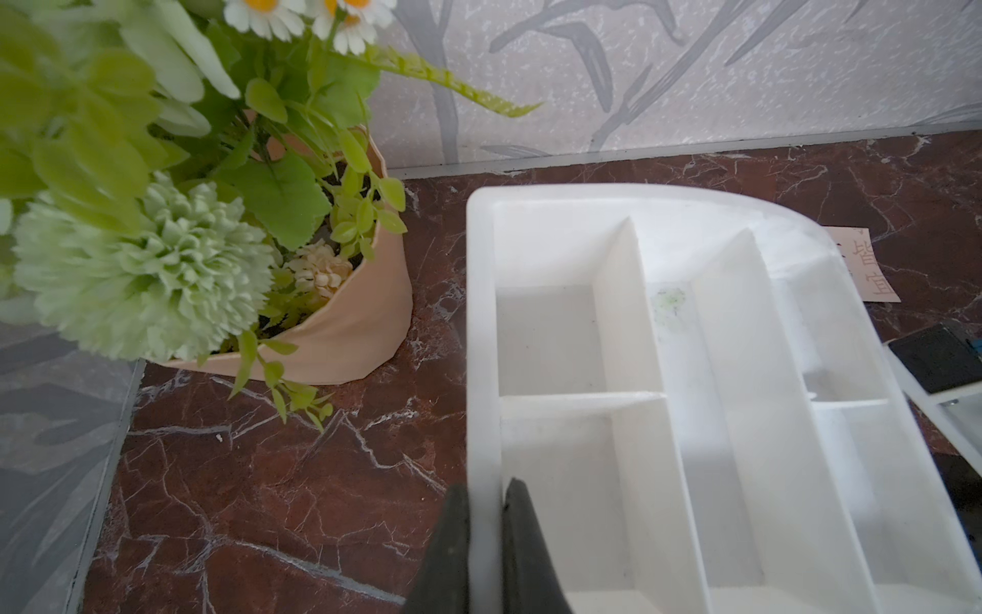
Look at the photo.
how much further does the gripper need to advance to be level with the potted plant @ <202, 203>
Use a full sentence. The potted plant @ <202, 203> lies ahead of the gripper tips, along the gripper axis, by 5.1 centimeters.
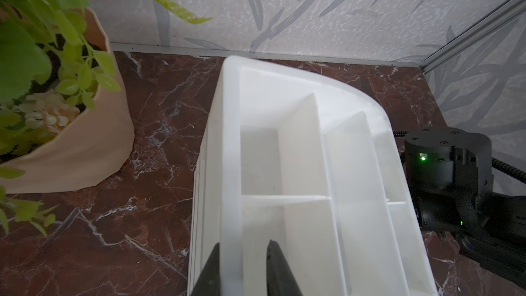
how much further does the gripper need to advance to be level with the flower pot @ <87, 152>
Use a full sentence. The flower pot @ <87, 152> lies ahead of the gripper tips, along the gripper axis, by 11.2 centimeters.
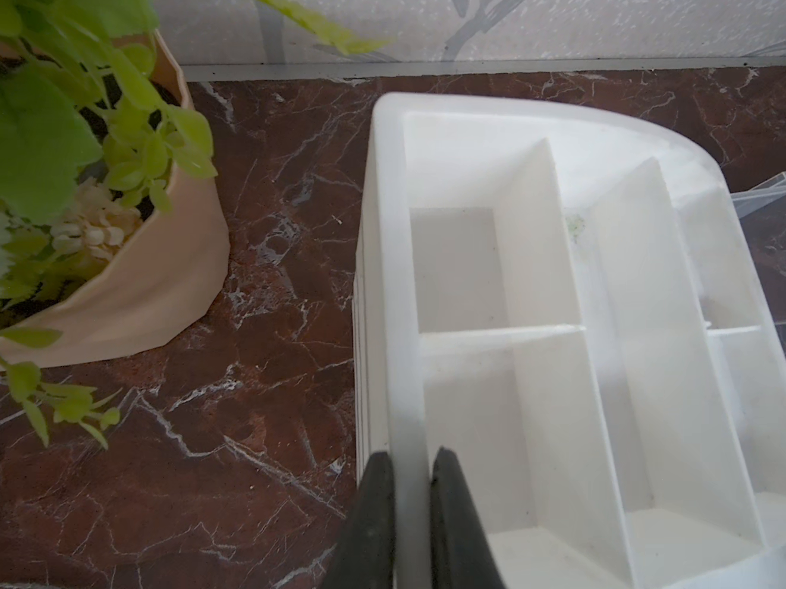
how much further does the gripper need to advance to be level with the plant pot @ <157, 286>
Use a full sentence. The plant pot @ <157, 286> lies ahead of the gripper tips, along the gripper axis, by 12.2 centimeters.
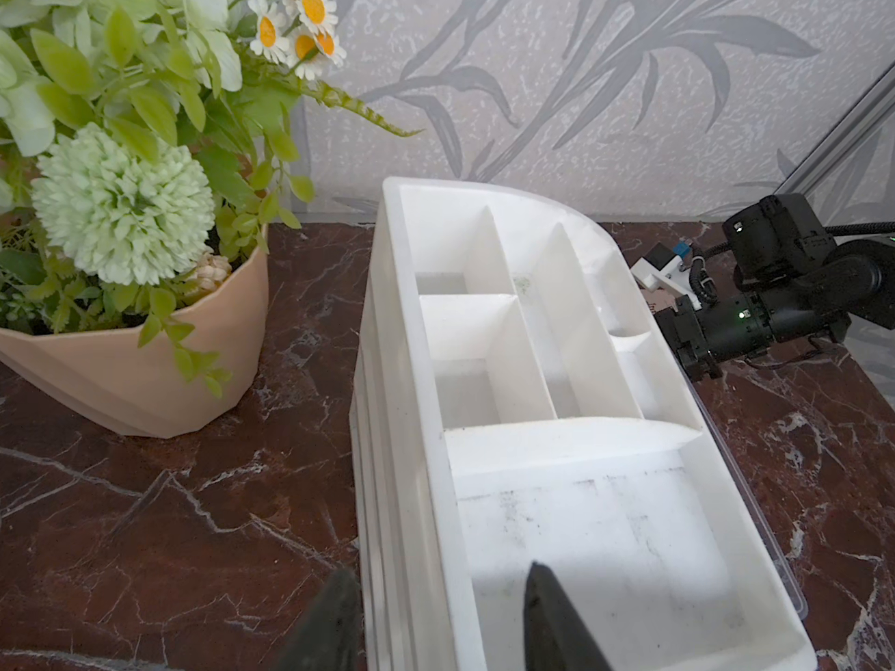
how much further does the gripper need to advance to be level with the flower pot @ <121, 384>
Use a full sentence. The flower pot @ <121, 384> lies ahead of the gripper tips, along the gripper axis, by 18.3 centimeters.
